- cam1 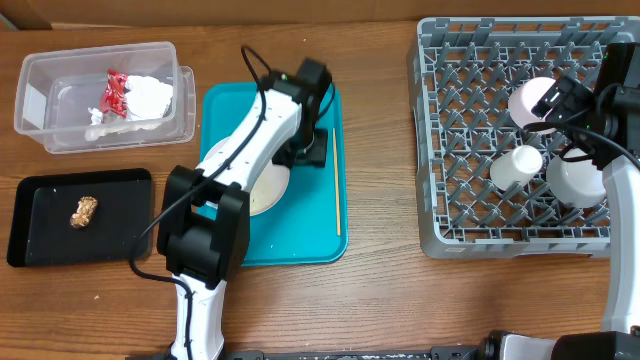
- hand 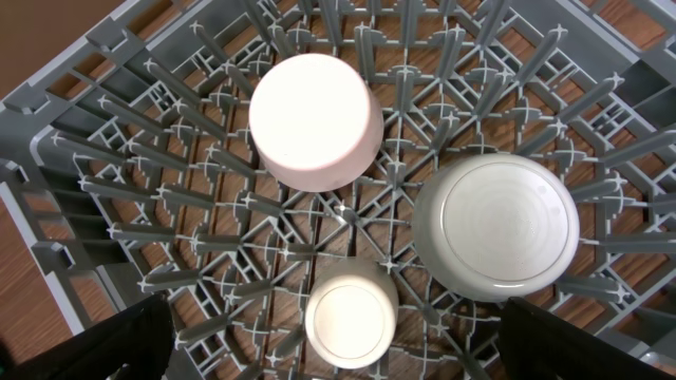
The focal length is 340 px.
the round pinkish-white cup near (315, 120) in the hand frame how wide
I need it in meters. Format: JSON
{"answer_m": 0.103}

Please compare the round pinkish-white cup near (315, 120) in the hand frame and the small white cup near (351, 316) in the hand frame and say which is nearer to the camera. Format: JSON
{"answer": "small white cup"}

